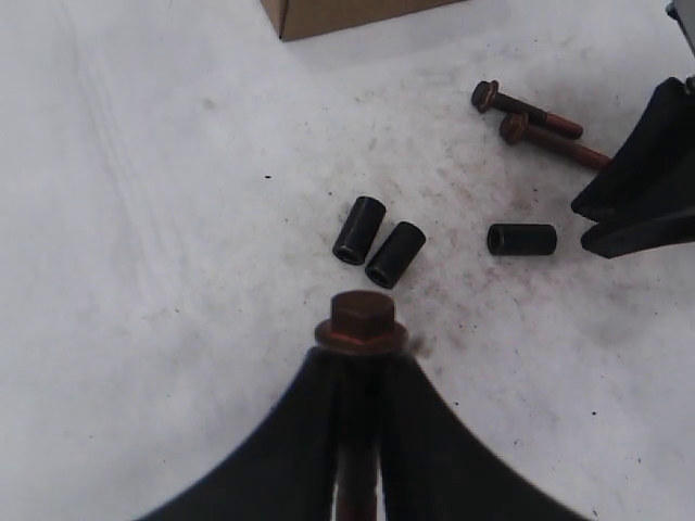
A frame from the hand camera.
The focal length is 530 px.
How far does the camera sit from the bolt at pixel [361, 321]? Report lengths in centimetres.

around 10.6 cm

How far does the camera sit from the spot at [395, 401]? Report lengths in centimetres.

around 9.2 cm

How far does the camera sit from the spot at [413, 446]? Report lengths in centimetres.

around 7.8 cm

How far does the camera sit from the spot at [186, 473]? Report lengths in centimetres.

around 23.2 cm

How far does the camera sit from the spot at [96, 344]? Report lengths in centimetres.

around 24.4 cm

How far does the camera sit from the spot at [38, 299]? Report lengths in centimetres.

around 24.6 cm

